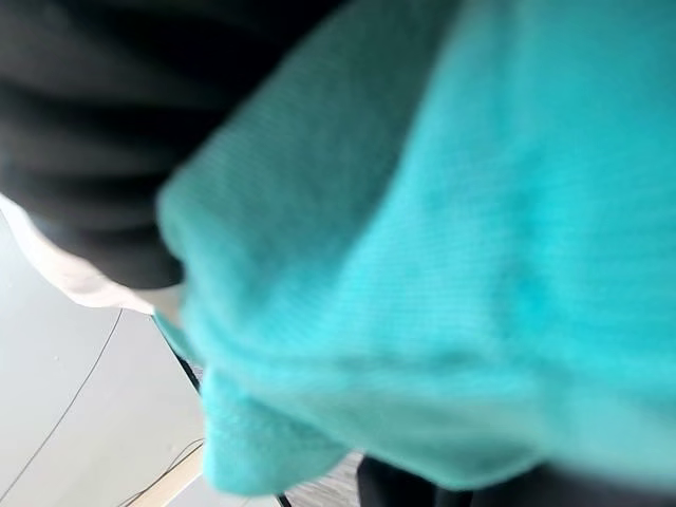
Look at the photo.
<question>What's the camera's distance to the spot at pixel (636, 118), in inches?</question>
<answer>about 2 inches</answer>
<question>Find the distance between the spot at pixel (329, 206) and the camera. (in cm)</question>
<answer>about 6 centimeters</answer>
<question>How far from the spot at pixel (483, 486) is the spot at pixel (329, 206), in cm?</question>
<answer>about 9 centimeters</answer>
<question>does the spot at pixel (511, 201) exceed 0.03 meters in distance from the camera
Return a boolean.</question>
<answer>true</answer>
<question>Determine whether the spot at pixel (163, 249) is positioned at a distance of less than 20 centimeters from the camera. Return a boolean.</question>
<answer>true</answer>
